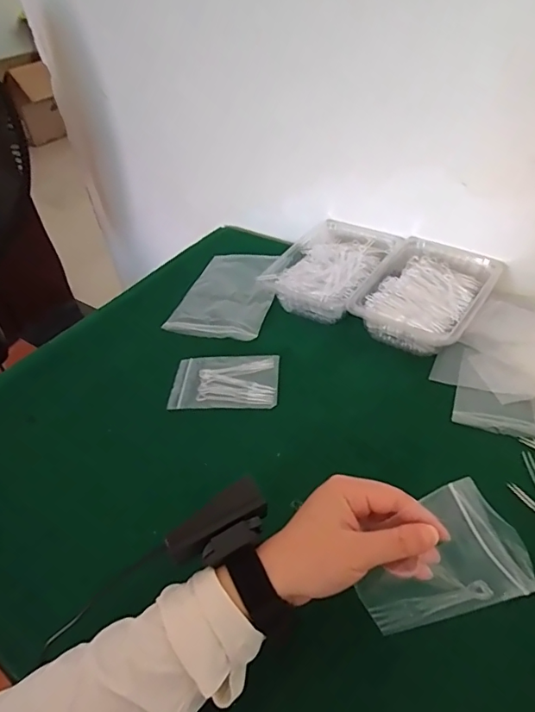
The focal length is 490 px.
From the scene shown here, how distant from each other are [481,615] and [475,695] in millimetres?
62

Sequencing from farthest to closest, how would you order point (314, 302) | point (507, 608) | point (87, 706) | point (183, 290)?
point (183, 290) > point (314, 302) > point (507, 608) > point (87, 706)

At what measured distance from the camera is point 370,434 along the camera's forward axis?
1.599ft

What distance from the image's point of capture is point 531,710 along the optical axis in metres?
0.388

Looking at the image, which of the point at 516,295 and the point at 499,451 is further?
the point at 516,295

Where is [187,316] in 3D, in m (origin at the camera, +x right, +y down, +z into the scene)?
(-0.106, -0.052, 0.648)

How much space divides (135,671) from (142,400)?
0.940ft

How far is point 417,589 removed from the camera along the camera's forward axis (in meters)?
0.337

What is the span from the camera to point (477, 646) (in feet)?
1.396

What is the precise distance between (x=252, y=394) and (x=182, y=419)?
0.265 ft

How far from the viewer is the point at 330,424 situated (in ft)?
1.636

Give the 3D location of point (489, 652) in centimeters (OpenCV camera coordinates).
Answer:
(19.2, 25.6, 42.1)

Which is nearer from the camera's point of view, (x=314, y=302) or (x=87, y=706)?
(x=87, y=706)

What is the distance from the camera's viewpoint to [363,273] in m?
0.610

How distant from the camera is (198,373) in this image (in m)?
0.568

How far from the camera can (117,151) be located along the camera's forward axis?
0.989 meters

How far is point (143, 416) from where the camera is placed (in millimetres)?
522

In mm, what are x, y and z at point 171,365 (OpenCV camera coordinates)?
(-113, 12, 574)

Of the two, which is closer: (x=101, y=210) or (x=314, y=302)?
(x=314, y=302)

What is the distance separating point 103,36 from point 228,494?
87.8 cm

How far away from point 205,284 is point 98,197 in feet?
1.641

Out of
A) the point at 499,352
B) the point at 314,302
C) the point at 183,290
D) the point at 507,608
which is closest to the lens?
the point at 507,608

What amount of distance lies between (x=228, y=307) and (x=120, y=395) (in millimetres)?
197
